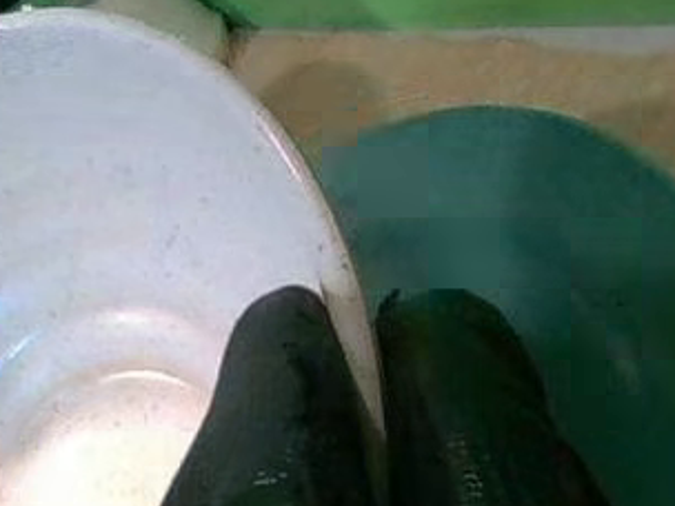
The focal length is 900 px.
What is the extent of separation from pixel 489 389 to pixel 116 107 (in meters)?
0.09

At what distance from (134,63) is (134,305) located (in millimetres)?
48

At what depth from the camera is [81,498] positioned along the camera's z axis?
0.16 metres

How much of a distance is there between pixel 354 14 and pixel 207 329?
289mm

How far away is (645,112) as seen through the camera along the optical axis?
0.852 ft

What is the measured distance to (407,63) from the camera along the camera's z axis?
37.2 centimetres

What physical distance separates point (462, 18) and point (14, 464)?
0.816ft

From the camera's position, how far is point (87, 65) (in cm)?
13.8

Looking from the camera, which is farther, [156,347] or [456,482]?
[156,347]

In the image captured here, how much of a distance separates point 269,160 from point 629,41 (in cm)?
21.2

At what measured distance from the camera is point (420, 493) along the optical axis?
6.7 cm

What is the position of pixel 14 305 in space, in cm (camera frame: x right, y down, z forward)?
(-6.3, 1.0, 17.3)

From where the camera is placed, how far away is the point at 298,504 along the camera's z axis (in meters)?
0.06

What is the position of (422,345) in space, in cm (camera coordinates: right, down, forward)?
(0.7, 0.8, 8.0)

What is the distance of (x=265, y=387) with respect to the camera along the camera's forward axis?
0.246 feet

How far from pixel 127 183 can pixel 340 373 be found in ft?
0.28

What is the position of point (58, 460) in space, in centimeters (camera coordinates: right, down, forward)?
(-5.2, 3.8, 16.4)

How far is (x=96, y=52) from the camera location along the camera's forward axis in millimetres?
134

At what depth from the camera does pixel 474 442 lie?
68 millimetres
